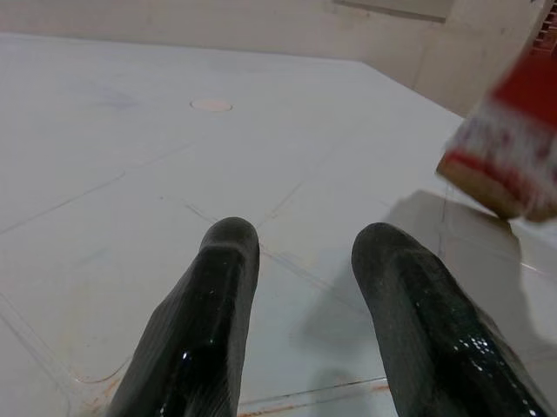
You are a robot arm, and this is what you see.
Of the spot at pixel (334, 328) and the spot at pixel (472, 15), the more distant from the viewpoint is the spot at pixel (472, 15).
The spot at pixel (334, 328) and the spot at pixel (421, 72) sit about 918 millimetres from each other.
Looking through the camera, the spot at pixel (324, 197) is about 259 millimetres away.
The depth of the spot at pixel (123, 168) is 258 millimetres.
The spot at pixel (153, 240) has a depth from the camera of 195 millimetres.
The vector from the spot at pixel (123, 168) to the spot at pixel (153, 240) has a length of 91 millimetres.
